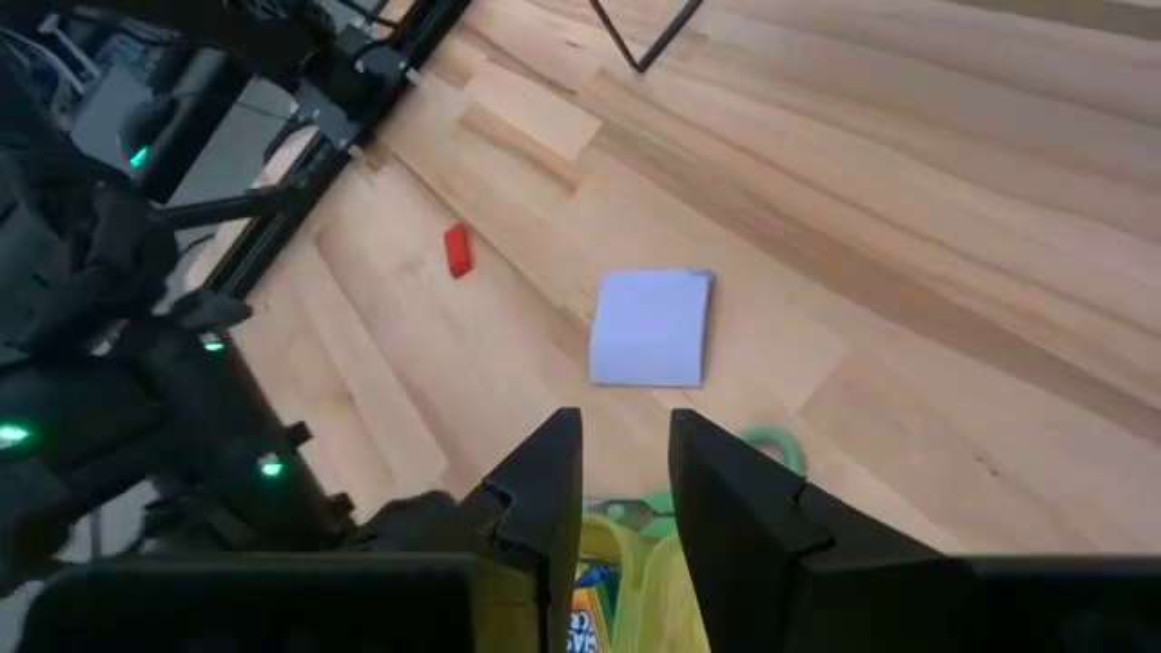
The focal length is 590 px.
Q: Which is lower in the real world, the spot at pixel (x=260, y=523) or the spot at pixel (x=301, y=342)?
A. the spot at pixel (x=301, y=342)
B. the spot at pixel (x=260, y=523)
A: A
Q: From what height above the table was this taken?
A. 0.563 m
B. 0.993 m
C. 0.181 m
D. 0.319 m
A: D
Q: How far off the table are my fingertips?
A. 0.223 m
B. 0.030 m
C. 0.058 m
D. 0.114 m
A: A
